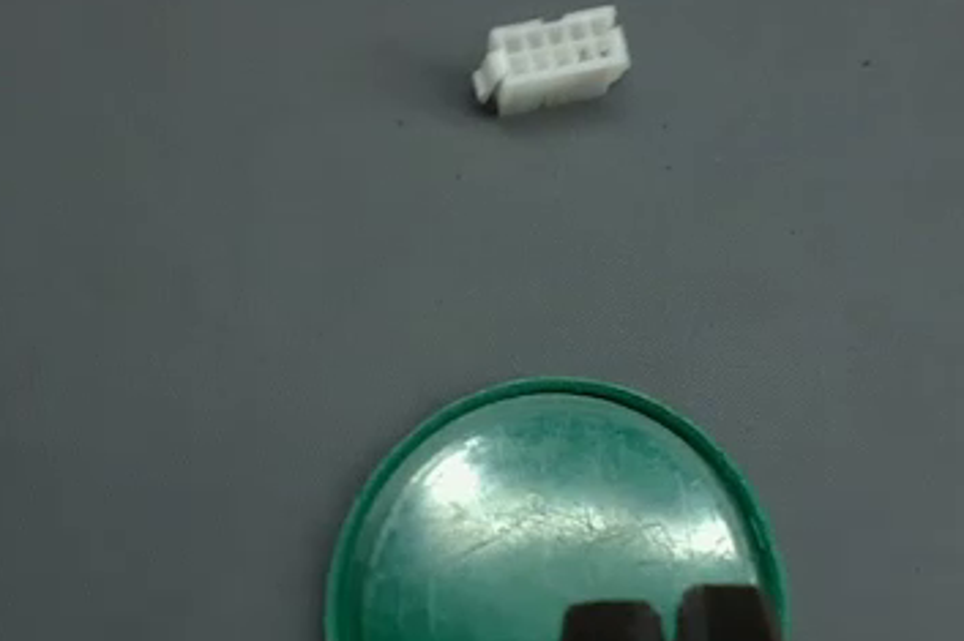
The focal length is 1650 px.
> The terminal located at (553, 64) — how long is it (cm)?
3.0 centimetres.
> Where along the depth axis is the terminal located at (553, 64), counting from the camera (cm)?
31.2 centimetres.
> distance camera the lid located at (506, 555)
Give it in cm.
31.1 centimetres.
